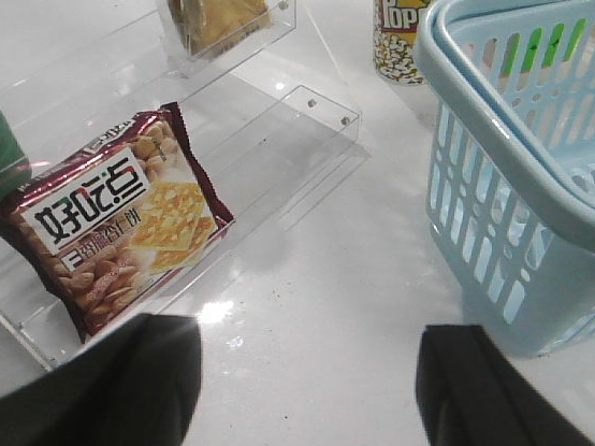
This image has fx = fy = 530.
> Could you tell me the width of the maroon-edged cracker packet?
13.7 centimetres.
> need distance the maroon-edged cracker packet at (129, 212) to the basket at (542, 199)
26.7 centimetres.
> How far is the maroon-edged cracker packet from where the picture was taken?
37.2 centimetres.
> Please tell me the depth of the basket as seen from the camera.
25.5 centimetres.
